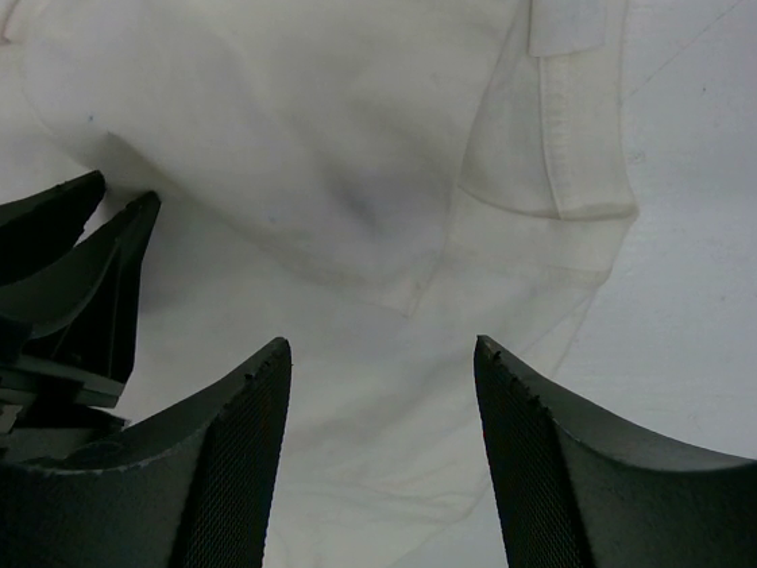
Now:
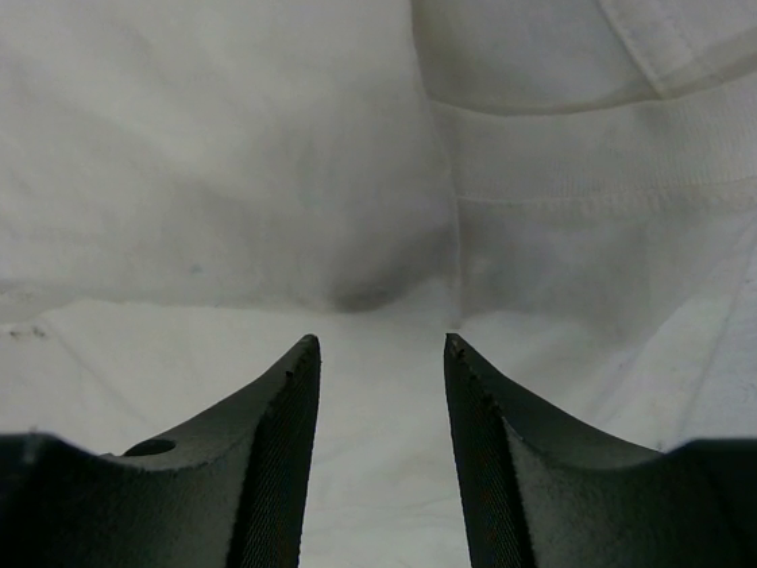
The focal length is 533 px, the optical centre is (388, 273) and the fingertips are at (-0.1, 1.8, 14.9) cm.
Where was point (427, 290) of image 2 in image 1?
[402, 288]
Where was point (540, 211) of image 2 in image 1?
[485, 260]
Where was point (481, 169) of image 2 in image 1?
[464, 225]
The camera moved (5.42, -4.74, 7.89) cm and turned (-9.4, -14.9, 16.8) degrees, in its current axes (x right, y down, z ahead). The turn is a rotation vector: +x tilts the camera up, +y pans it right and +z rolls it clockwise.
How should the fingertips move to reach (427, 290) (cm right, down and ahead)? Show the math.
Same point in image 1: (402, 288)
Lens distortion: small
Without the rotation = (402, 288) rotated by (9.4, 14.9, -16.8) degrees = (535, 174)
Shift in y = 174 - 290 = -116 px
Pixels from centre = 174 - 273 = -99 px
Depth = (focal length · move down - pixels from centre · move ahead) / shift = (533 · (-4.74) - (-99) · 7.89) / (-116) = (-2526.42 - (-781.11)) / (-116) = -1745.31 / (-116) = 15.0 cm
Right of the camera = (x - centre x) · depth / focal length = (427 - 388) · 15.0 / 533 = 1.1 cm
Down from the camera = (y - centre y) · depth / focal length = (290 - 273) · 15.0 / 533 = 0.5 cm
From the fingertips = (right, down, depth) - fingertips = (1.1, 0.5, 15.0) - (-0.1, 1.8, 14.9) = (1.2, -1.3, 0.1) cm
If I closed now, would that point be between the fingertips? maybe
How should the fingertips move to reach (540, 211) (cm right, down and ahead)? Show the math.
Same point in image 1: (485, 260)
Lens distortion: small
Without the rotation = (485, 260) rotated by (9.4, 14.9, -16.8) degrees = (619, 115)
Shift in y = 115 - 211 = -96 px
Pixels from centre = 115 - 273 = -158 px
Depth = (focal length · move down - pixels from centre · move ahead) / shift = (533 · (-4.74) - (-158) · 7.89) / (-96) = (-2526.42 - (-1246.62)) / (-96) = -1279.8 / (-96) = 13.3 cm
Right of the camera = (x - centre x) · depth / focal length = (540 - 388) · 13.3 / 533 = 3.8 cm
Down from the camera = (y - centre y) · depth / focal length = (211 - 273) · 13.3 / 533 = -1.5 cm
From the fingertips = (right, down, depth) - fingertips = (3.8, -1.5, 13.3) - (-0.1, 1.8, 14.9) = (3.9, -3.3, -1.6) cm
If I closed now, would that point be between the fingertips? no
